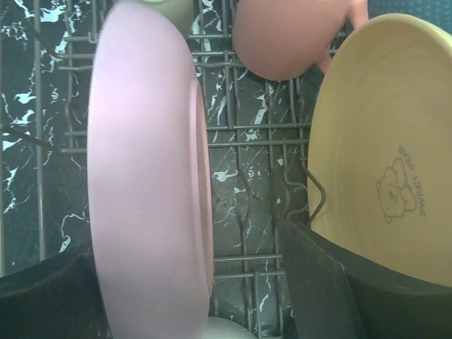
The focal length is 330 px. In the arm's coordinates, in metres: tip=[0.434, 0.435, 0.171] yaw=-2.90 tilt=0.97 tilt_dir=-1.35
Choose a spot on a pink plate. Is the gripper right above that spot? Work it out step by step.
Pink plate: pixel (149, 164)
Spot straight below the gripper: (193, 222)
Gap right in the picture ~ -0.011 m
Gap up in the picture ~ 0.017 m
Picture right, in the arm's axes = (cos(yaw), sin(yaw)) = (cos(-2.90), sin(-2.90)) = (-0.971, -0.239)
Picture up, in the arm's axes = (-sin(yaw), cos(yaw)) = (0.239, -0.971)
Move = gap right * picture right + gap up * picture up = -0.011 * (-0.971, -0.239) + 0.017 * (0.239, -0.971) = (0.015, -0.014) m
Goal = tip + move = (0.434, 0.435) + (0.015, -0.014) = (0.449, 0.421) m
Distance to move = sqrt(0.015**2 + (-0.014)**2) = 0.021 m
Lined up (within 0.02 m)? 0.021 >= 0.02, so no
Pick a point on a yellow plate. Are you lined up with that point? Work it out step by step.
Yellow plate: pixel (417, 161)
Spot straight below the gripper: (193, 222)
Gap right in the picture ~ 0.122 m
Gap up in the picture ~ 0.031 m
Picture right, in the arm's axes = (cos(yaw), sin(yaw)) = (cos(-2.90), sin(-2.90)) = (-0.971, -0.239)
Picture up, in the arm's axes = (-sin(yaw), cos(yaw)) = (0.239, -0.971)
Move = gap right * picture right + gap up * picture up = 0.122 * (-0.971, -0.239) + 0.031 * (0.239, -0.971) = (-0.111, -0.059) m
Goal = tip + move = (0.434, 0.435) + (-0.111, -0.059) = (0.323, 0.376) m
Distance to move = sqrt((-0.111)**2 + (-0.059)**2) = 0.126 m
Lined up (within 0.02 m)? 0.126 >= 0.02, so no
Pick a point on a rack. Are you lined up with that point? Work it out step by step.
Rack: pixel (259, 109)
Spot straight below the gripper: (193, 222)
Gap right in the picture ~ 0.060 m
Gap up in the picture ~ 0.098 m
Picture right, in the arm's axes = (cos(yaw), sin(yaw)) = (cos(-2.90), sin(-2.90)) = (-0.971, -0.239)
Picture up, in the arm's axes = (-sin(yaw), cos(yaw)) = (0.239, -0.971)
Move = gap right * picture right + gap up * picture up = 0.060 * (-0.971, -0.239) + 0.098 * (0.239, -0.971) = (-0.035, -0.109) m
Goal = tip + move = (0.434, 0.435) + (-0.035, -0.109) = (0.399, 0.326) m
Distance to move = sqrt((-0.035)**2 + (-0.109)**2) = 0.114 m
Lined up (within 0.02 m)? 0.114 >= 0.02, so no
